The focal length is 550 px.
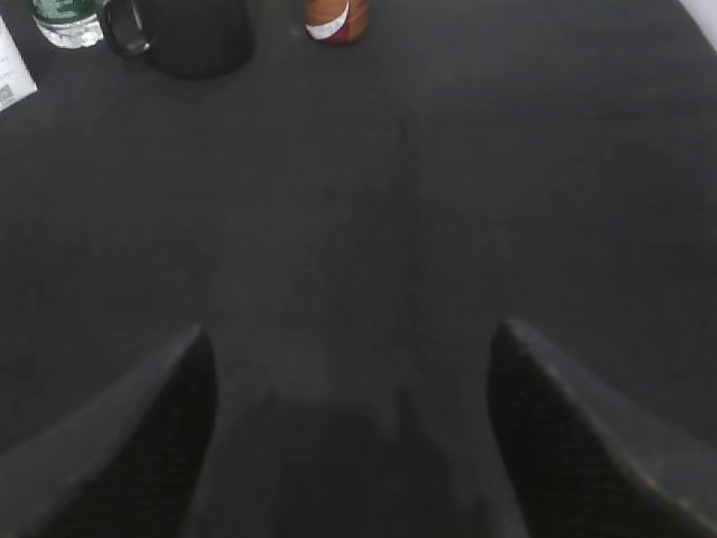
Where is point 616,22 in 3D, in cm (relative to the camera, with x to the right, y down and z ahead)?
(21.7, -19.1, 47.1)

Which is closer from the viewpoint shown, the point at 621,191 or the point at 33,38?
the point at 621,191

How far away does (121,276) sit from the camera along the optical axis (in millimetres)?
323

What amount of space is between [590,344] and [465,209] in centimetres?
11.0

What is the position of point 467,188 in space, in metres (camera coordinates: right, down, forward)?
(0.069, -0.039, 0.355)

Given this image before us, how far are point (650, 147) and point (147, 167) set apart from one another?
342mm

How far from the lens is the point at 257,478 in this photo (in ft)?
0.811

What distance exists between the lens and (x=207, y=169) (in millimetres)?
378

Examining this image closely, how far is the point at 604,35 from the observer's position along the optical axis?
18.07 inches

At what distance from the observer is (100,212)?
14.05 inches

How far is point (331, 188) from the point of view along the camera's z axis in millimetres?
361

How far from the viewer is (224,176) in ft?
1.224

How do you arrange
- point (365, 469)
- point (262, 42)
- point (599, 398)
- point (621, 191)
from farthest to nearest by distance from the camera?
point (262, 42)
point (621, 191)
point (365, 469)
point (599, 398)

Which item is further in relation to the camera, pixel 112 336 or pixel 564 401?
pixel 112 336

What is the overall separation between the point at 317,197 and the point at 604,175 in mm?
185

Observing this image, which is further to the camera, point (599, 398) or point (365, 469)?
point (365, 469)

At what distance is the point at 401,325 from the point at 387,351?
0.017 metres

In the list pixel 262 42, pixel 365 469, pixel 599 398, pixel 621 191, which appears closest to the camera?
pixel 599 398

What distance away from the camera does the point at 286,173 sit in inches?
14.67

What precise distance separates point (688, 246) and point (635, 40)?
0.218 metres

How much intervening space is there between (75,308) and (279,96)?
21.4 cm

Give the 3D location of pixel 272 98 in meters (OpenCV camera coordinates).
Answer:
(-0.068, -0.116, 0.426)

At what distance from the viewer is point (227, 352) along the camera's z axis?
28.8 cm
